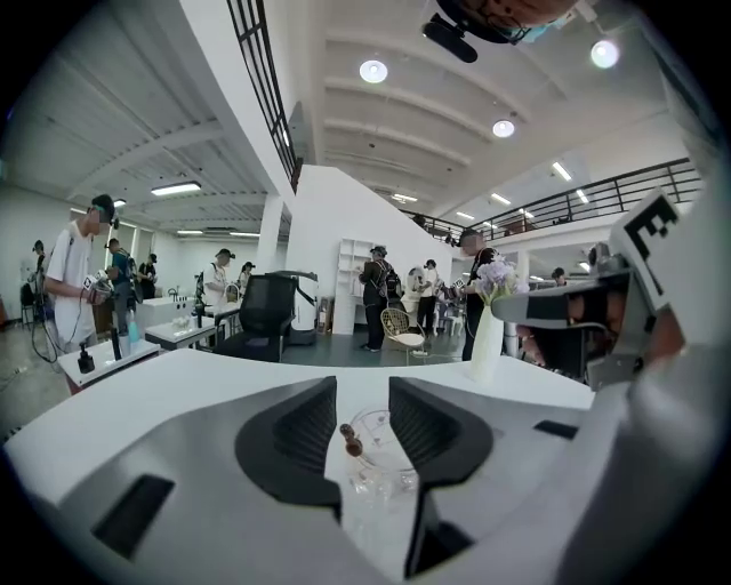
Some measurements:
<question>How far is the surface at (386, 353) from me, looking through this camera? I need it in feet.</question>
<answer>It's 8.8 ft away.</answer>
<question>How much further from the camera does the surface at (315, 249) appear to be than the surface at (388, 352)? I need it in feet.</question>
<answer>Depth difference is 3.2 ft.</answer>
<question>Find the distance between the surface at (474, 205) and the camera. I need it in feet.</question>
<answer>23.5 ft from the camera.</answer>
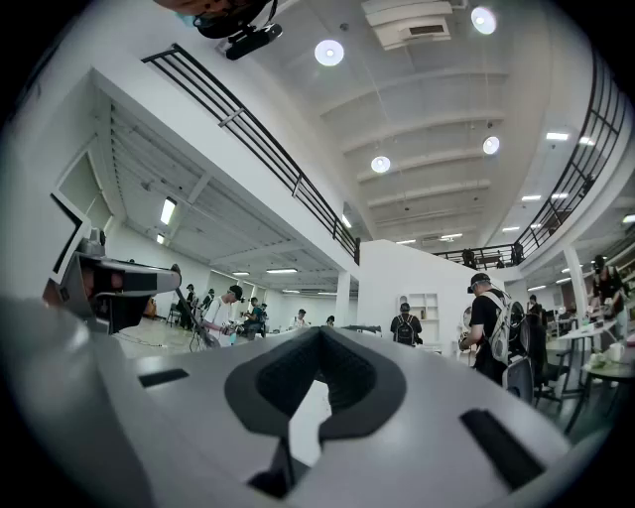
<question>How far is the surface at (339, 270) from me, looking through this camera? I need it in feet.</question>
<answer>It's 12.9 ft away.</answer>
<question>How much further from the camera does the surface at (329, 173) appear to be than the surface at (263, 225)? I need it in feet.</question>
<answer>Depth difference is 4.3 ft.</answer>
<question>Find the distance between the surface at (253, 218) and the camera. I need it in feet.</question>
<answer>8.8 ft from the camera.</answer>
